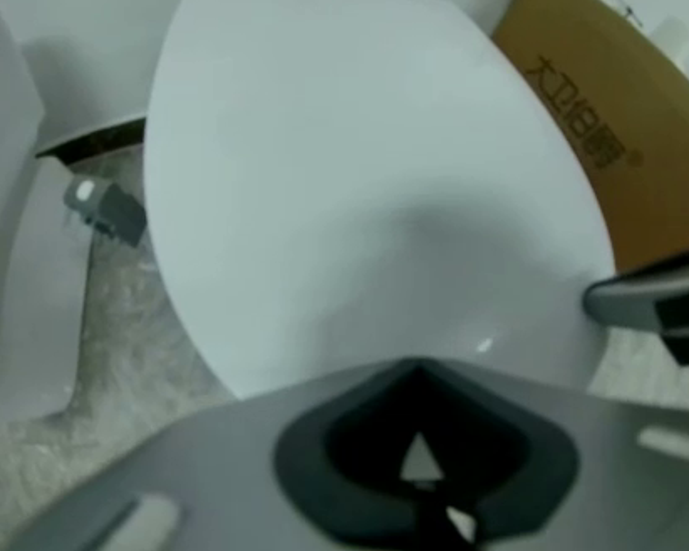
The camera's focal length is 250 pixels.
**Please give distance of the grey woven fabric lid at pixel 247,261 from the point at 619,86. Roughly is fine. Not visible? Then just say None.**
None

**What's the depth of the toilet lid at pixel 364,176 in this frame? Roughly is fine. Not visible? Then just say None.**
136 mm

